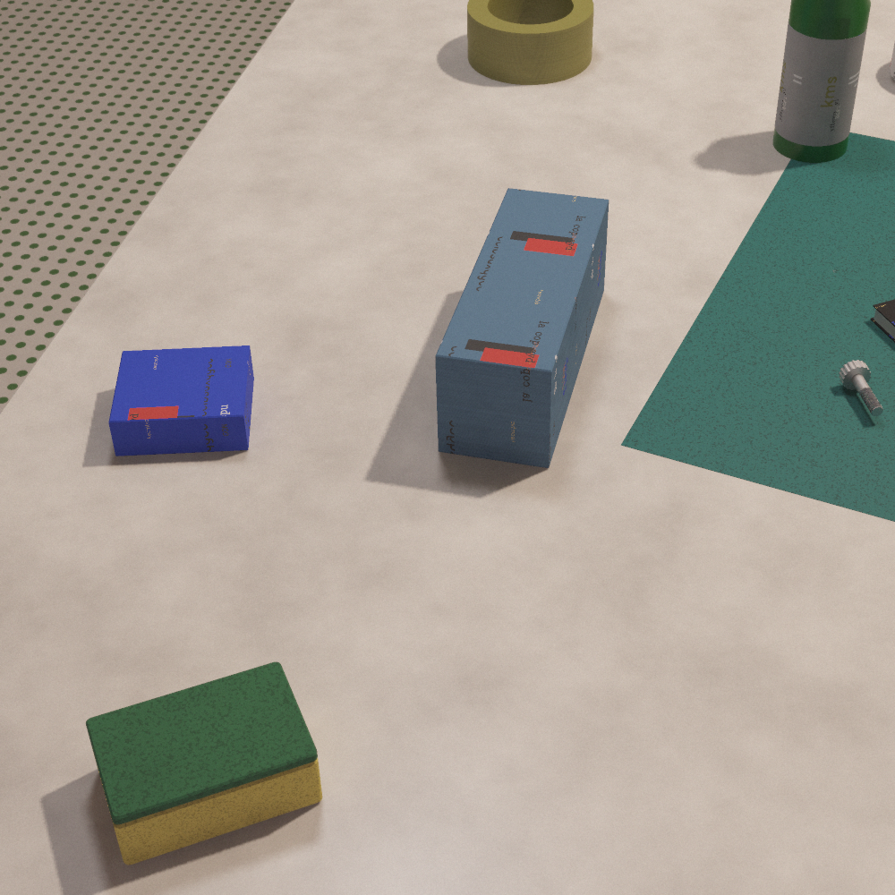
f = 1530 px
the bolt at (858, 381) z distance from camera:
99 centimetres
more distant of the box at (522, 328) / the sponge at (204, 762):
The box
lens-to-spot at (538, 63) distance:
132 centimetres
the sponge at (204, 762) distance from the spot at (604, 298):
49 centimetres
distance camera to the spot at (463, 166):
123 centimetres
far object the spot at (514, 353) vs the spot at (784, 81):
The spot at (784, 81)
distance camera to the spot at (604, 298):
109 centimetres
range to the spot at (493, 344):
92 centimetres
